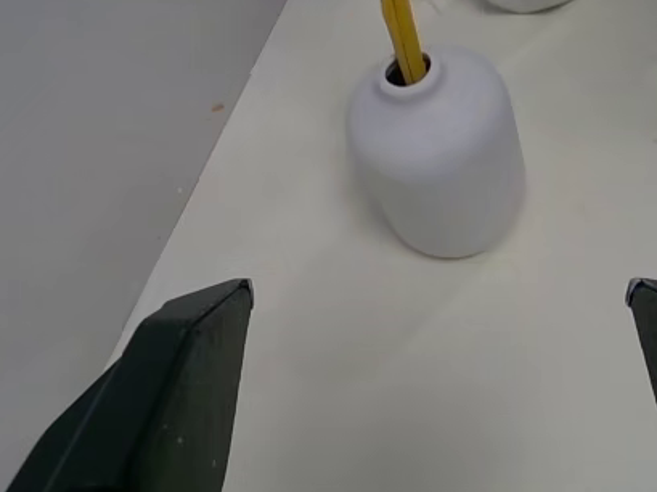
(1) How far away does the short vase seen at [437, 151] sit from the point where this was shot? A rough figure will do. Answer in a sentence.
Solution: From where the picture was taken, the short vase seen at [437, 151] is about 10 in away.
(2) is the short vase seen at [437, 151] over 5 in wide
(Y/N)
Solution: N
